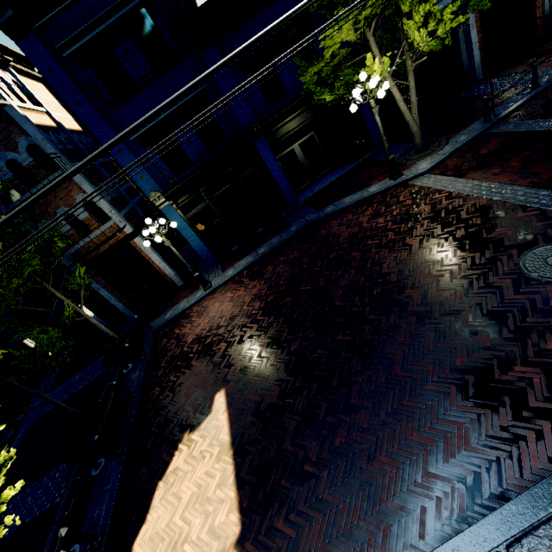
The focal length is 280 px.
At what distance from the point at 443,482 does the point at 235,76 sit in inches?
535

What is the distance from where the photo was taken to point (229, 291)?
36.3ft

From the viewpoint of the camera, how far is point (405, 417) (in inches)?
177

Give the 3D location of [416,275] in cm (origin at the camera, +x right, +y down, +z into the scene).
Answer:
(334, -1, 659)

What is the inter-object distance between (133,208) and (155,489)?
13047 mm

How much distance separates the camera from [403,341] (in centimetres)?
552

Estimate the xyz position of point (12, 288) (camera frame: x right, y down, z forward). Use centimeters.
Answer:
(-708, 34, 741)

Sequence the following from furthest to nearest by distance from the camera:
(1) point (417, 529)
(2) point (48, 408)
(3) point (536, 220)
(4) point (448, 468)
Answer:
1. (2) point (48, 408)
2. (3) point (536, 220)
3. (4) point (448, 468)
4. (1) point (417, 529)

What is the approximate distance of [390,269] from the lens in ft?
23.6

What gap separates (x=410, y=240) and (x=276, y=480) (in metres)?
6.51

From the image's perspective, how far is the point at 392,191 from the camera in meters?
10.1

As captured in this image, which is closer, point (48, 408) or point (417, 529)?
point (417, 529)

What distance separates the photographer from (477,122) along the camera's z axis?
403 inches

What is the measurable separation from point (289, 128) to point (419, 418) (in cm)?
1194

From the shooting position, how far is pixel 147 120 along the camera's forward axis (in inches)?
46.5

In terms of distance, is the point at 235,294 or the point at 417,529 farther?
the point at 235,294

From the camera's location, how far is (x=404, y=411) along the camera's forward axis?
457 centimetres

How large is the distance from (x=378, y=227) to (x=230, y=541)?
27.5 feet

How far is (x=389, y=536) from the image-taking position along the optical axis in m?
3.59

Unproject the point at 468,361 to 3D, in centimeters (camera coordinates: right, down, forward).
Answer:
(322, 144, 462)

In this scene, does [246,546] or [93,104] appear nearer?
[246,546]

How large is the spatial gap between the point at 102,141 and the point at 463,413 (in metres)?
13.6

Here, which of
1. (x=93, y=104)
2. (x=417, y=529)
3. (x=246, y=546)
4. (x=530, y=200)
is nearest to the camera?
(x=417, y=529)
